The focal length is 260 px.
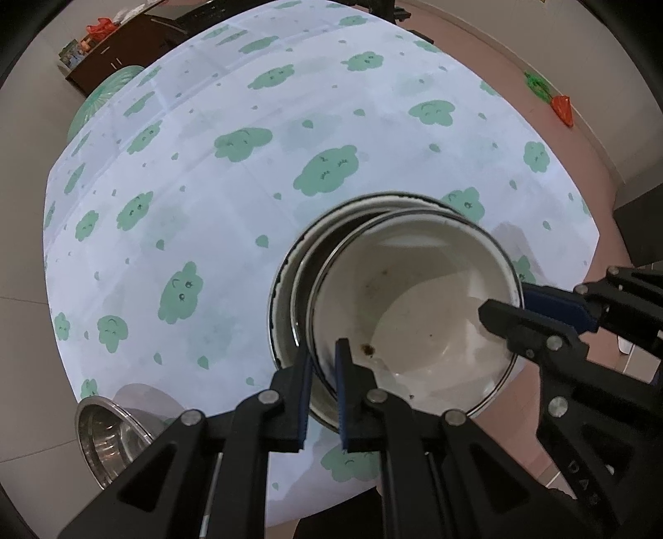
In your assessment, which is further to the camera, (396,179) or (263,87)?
(263,87)

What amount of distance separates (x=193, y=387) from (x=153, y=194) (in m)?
0.23

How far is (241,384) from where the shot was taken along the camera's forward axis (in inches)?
8.24

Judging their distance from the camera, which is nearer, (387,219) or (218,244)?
(387,219)

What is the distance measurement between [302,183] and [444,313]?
172 millimetres

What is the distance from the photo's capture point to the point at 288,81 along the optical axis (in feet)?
0.82

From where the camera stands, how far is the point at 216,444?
0.06 m

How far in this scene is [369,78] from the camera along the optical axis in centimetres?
24.4

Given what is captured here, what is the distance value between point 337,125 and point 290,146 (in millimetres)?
58

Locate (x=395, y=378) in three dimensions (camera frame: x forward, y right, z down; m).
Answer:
(0.150, 0.046, 0.061)

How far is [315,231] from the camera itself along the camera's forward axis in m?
0.15

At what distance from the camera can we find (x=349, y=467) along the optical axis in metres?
0.18

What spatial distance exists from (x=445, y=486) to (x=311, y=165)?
258mm

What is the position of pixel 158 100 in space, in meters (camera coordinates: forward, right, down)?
(0.271, -0.278, -0.305)

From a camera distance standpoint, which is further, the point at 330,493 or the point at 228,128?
the point at 228,128

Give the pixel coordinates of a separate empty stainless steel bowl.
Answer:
(110, 435)

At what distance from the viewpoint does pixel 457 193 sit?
0.716 feet

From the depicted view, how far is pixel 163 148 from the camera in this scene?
0.25 meters
